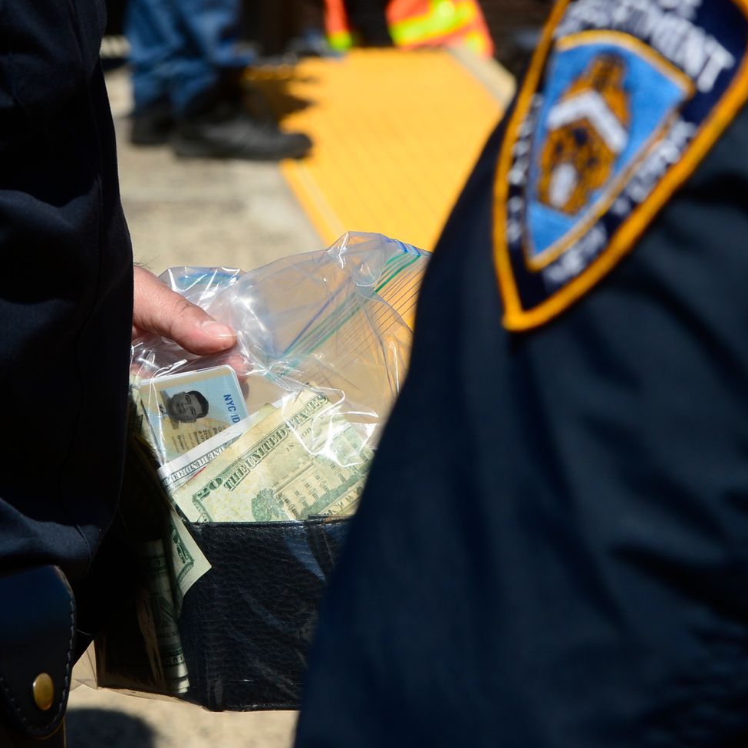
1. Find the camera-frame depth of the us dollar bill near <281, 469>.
About 1.094 m from the camera.
